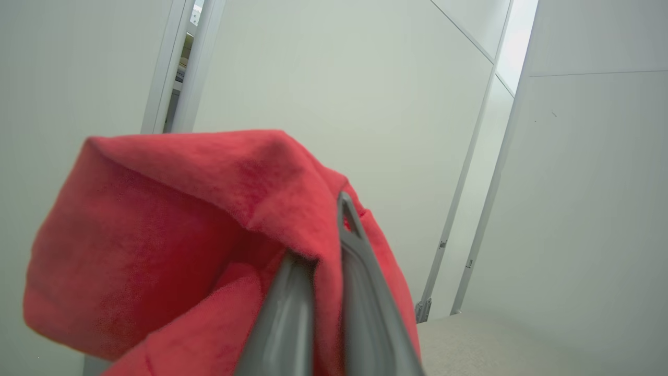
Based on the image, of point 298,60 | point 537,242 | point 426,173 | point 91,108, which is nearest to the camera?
point 91,108

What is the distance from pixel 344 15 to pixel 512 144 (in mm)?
695

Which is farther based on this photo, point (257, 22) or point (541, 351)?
point (541, 351)

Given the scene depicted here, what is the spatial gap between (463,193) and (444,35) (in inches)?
26.31

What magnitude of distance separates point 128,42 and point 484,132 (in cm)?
121.8

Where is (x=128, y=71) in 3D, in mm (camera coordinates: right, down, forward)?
(-332, -186, 403)

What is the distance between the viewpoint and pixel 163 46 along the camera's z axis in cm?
42.3

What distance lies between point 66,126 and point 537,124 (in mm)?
1176

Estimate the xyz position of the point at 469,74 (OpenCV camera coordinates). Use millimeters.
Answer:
(562, -457, 1034)

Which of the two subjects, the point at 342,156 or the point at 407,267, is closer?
the point at 342,156

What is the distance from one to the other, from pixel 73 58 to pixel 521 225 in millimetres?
1139

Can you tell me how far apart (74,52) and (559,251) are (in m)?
1.188

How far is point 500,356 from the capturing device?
542 mm

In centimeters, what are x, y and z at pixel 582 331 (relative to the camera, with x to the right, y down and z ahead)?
(69.1, 40.3, 66.3)

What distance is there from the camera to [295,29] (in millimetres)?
554

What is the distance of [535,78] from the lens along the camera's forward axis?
837mm

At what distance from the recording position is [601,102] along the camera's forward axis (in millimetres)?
702

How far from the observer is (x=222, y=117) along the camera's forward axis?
1.675 ft

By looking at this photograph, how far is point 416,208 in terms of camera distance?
1.024m

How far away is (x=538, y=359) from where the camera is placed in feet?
1.854

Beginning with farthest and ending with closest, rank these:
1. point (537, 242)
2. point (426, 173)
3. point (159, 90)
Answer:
point (426, 173) → point (537, 242) → point (159, 90)

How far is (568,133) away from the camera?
757 mm

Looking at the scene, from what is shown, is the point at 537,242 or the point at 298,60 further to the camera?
the point at 537,242
